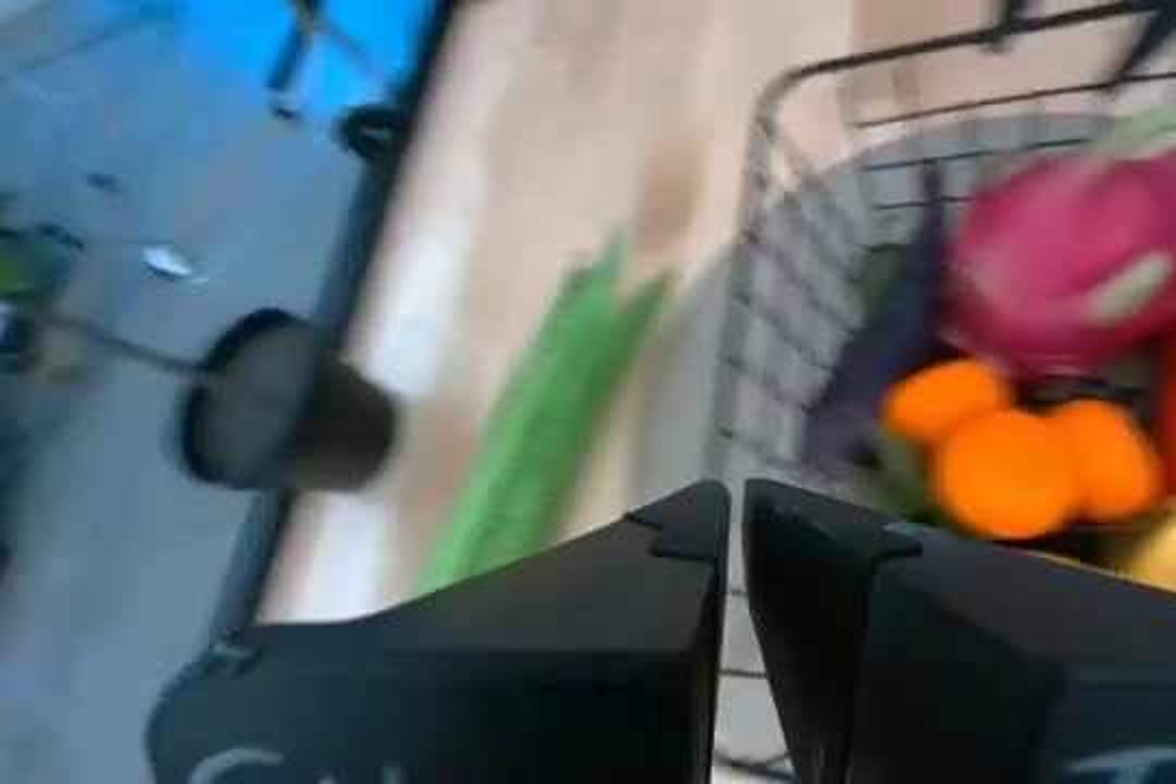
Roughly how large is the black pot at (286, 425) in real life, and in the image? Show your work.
Physical span ~ 12.0 cm
Opposite edges: (288, 314), (288, 488)
Span in the image = 488 - 314 = 174 px
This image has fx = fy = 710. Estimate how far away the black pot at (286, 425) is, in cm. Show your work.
Distance from the camera = focal length * physical span / span in the image = 710 * 12.0 / 174 = 49.0 cm
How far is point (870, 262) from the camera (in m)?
0.391
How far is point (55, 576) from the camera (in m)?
1.858
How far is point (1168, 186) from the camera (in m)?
0.296
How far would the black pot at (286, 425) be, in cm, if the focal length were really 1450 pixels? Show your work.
Distance from the camera = focal length * physical span / span in the image = 1450 * 12.0 / 174 = 100.0 cm
